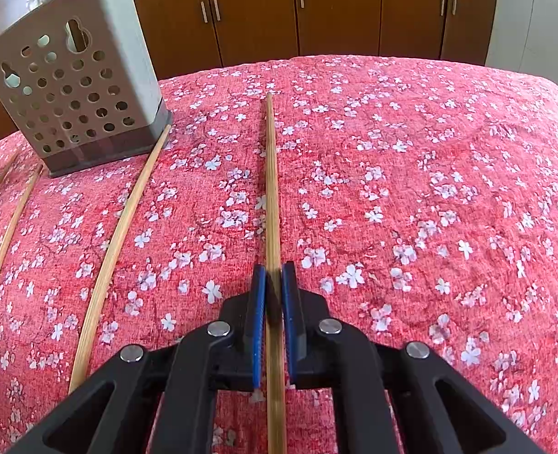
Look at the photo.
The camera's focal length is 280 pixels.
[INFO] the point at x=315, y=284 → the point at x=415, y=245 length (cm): 5.6
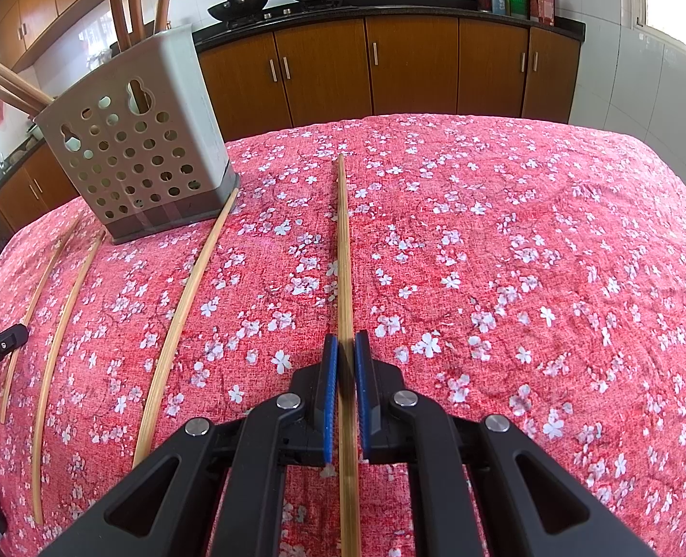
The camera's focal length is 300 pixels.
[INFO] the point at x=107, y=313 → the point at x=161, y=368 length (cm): 8.0
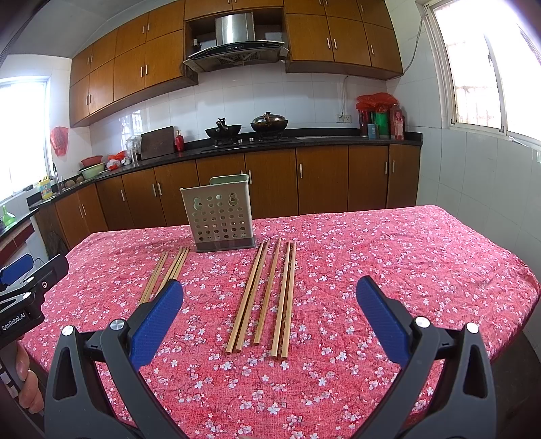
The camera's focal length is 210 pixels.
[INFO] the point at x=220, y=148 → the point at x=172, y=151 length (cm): 74.6
